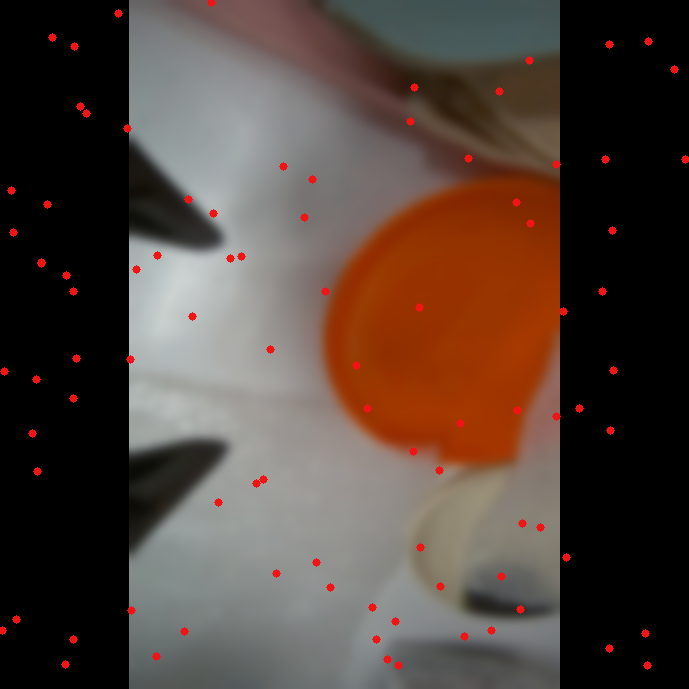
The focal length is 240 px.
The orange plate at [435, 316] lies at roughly 0.136 m from the camera.
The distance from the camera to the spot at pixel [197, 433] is 0.169 m.
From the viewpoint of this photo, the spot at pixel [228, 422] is 0.165 m away.
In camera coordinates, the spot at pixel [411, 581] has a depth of 0.208 m.
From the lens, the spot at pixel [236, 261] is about 0.134 m away.
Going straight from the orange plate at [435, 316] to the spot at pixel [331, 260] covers 0.064 m.
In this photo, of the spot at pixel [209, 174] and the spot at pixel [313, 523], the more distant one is the spot at pixel [313, 523].
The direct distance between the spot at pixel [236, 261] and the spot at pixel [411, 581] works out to 0.284 m.
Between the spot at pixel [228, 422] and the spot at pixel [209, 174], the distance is 0.147 m.
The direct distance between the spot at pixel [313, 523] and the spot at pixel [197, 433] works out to 0.109 m.
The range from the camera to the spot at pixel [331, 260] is 0.132 m.
